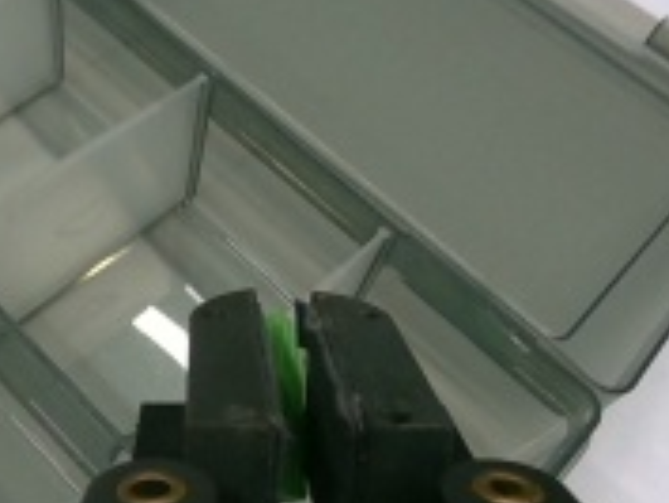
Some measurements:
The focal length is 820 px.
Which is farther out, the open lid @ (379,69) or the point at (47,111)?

the open lid @ (379,69)

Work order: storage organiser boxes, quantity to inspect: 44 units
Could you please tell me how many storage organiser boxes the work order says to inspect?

The work order says to inspect 44 units.

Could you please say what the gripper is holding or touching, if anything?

A small green object

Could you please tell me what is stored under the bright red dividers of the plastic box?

The dividers in the box are actually clear or greyish, not bright red.

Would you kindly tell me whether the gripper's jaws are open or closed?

The gripper's jaws are nearly closed, with only a narrow gap between them.

